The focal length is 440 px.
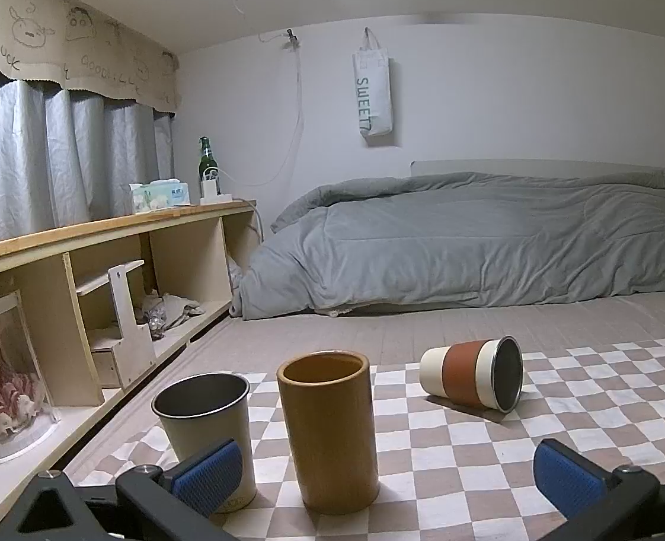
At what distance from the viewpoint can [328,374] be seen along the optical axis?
1.181 ft

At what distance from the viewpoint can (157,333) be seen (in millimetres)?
970

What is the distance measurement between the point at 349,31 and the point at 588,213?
1046 mm

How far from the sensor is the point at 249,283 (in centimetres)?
119.5

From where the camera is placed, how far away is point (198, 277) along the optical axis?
1.31 meters

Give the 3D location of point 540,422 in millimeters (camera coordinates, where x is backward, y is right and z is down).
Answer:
(-410, 218, 156)

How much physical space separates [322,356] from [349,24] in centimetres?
147.9

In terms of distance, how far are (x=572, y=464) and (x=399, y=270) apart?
1068mm

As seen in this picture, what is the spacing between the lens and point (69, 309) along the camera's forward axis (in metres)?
0.61

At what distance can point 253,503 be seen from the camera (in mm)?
346

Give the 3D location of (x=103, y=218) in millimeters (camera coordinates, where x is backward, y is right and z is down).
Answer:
(-1205, -690, -178)

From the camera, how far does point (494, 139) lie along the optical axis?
1.48 metres

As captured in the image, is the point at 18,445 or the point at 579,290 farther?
the point at 579,290

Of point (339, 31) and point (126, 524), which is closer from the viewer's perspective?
point (126, 524)

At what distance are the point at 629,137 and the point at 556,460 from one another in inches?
69.75

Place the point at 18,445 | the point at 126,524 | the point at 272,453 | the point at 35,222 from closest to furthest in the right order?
the point at 126,524 < the point at 272,453 < the point at 18,445 < the point at 35,222

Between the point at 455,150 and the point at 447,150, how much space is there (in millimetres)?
27

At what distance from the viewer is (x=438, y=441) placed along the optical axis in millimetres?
409

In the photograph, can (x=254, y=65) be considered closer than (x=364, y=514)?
No

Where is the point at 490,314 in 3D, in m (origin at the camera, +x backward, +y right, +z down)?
(-1.077, 0.401, 0.106)

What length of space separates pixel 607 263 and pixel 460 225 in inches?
17.87

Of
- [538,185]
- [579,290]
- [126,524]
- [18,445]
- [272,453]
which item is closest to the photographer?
[126,524]

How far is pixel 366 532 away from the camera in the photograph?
0.30 m
